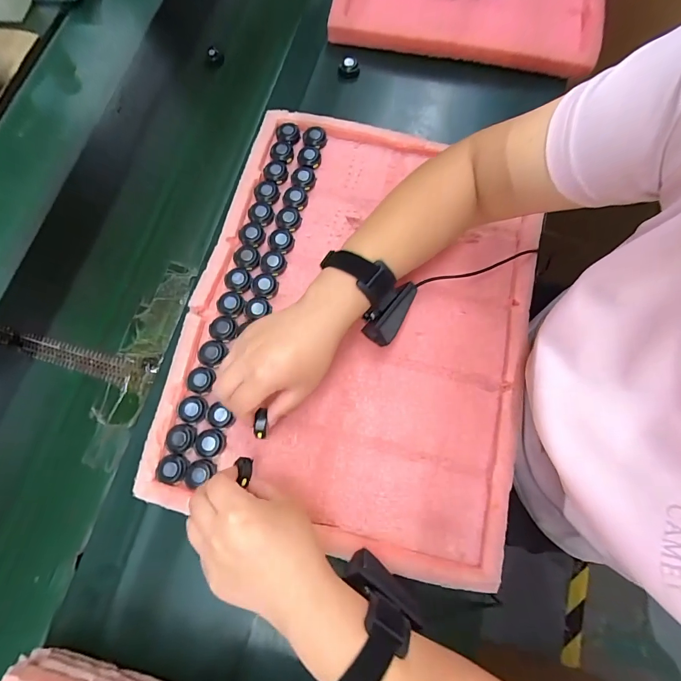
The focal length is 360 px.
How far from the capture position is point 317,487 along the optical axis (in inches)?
14.76

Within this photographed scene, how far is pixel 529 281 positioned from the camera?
0.422m

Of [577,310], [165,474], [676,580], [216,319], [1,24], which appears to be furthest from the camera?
[1,24]

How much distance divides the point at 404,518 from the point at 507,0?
755 millimetres

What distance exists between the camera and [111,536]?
38.4 cm

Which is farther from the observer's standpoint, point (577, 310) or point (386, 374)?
point (386, 374)

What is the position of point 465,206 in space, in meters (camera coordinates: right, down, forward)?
(0.122, -0.132, 0.355)

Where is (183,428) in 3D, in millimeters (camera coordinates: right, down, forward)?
(-166, 92, 382)

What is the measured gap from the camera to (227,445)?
38.5cm

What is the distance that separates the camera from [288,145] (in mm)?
475

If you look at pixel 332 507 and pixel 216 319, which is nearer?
pixel 332 507

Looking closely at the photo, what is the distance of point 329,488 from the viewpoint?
375 millimetres

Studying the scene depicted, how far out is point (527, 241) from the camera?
436 millimetres

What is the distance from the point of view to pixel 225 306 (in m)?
0.417

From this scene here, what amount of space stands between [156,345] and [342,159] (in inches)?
13.29

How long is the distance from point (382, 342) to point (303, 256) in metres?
0.157

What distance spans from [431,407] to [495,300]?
148 millimetres

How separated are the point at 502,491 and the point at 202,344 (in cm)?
35.4

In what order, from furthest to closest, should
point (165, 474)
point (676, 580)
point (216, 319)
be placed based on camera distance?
point (216, 319) → point (165, 474) → point (676, 580)

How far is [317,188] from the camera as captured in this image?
468 millimetres

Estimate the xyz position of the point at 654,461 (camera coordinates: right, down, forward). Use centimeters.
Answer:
(20.5, 7.9, 23.7)

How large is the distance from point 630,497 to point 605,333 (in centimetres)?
11.9

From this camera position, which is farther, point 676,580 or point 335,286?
point 335,286
